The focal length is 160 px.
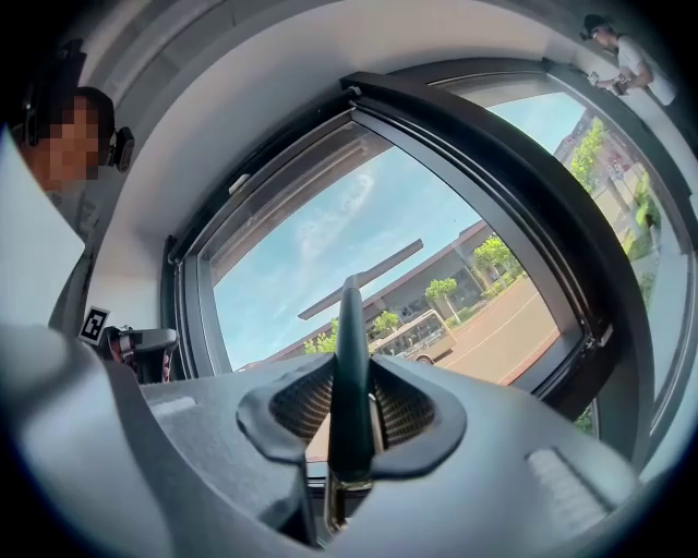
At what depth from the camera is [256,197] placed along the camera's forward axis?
0.458 meters

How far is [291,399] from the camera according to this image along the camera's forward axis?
5.6 cm

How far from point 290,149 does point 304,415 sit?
0.525 m

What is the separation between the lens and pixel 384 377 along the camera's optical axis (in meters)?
0.081

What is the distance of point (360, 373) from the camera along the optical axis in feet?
0.297

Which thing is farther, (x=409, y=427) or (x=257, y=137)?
(x=257, y=137)

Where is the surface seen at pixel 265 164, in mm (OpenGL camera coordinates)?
(-233, 301, -358)

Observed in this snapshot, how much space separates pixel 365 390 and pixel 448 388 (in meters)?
0.047

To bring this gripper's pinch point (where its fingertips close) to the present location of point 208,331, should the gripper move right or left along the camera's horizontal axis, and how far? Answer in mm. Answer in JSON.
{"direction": "left", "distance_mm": 445}

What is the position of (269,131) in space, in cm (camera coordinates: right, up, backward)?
(-25.9, 45.3, -38.1)

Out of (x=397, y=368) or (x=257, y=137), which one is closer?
(x=397, y=368)

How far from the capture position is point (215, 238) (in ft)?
1.611

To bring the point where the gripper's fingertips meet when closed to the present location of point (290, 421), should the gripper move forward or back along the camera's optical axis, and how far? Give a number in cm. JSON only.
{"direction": "back", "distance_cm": 5.3}

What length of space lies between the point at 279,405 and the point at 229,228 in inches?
24.78

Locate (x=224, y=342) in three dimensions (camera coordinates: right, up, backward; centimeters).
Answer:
(-40.2, -20.4, -41.7)

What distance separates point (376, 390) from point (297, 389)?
0.168ft

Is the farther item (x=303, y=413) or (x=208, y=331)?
(x=208, y=331)

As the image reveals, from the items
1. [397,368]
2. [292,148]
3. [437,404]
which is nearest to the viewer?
[437,404]

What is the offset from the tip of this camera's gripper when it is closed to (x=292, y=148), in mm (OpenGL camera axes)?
(-156, 399, -258)

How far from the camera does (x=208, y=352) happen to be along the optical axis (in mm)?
370

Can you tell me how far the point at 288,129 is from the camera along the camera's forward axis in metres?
0.325

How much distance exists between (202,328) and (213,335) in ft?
0.131

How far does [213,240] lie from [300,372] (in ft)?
2.213

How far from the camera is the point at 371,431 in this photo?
0.210ft

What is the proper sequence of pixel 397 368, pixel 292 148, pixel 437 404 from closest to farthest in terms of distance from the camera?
1. pixel 437 404
2. pixel 397 368
3. pixel 292 148

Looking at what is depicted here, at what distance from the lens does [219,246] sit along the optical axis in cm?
49.3

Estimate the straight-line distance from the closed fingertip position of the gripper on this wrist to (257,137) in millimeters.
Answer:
628
